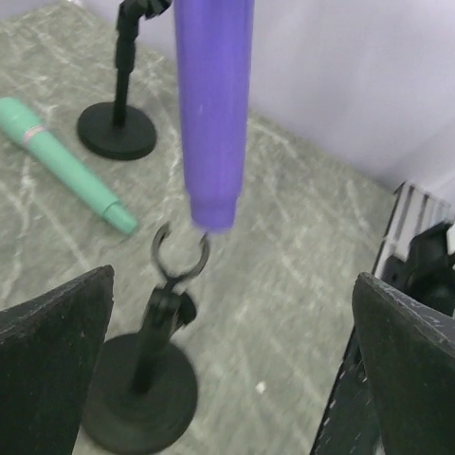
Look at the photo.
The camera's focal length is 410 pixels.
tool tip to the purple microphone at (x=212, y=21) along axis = 0.083 meters
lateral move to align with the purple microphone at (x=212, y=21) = 0.009 meters left
